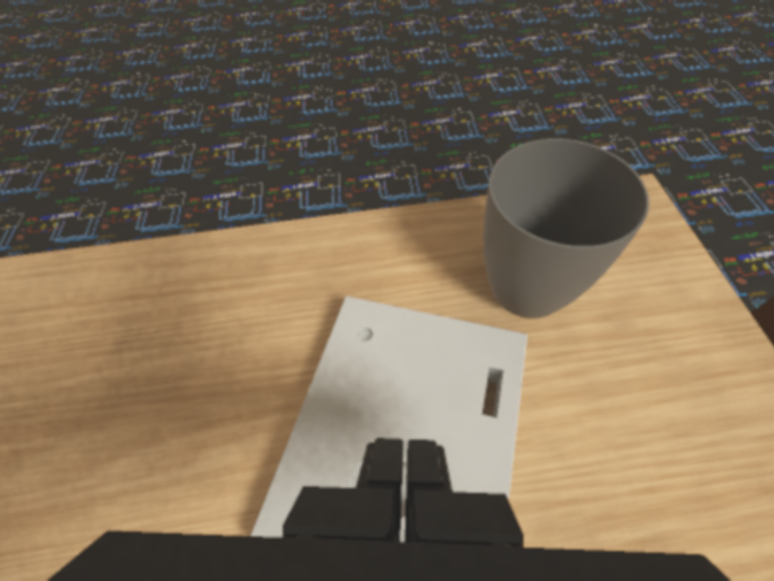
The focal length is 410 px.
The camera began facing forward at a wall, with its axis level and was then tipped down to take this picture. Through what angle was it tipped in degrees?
57
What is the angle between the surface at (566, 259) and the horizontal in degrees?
89
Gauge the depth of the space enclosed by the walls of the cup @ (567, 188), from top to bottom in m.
0.07
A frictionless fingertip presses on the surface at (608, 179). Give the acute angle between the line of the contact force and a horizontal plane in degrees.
2
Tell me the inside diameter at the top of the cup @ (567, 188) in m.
0.07
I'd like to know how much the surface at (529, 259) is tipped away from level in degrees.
88
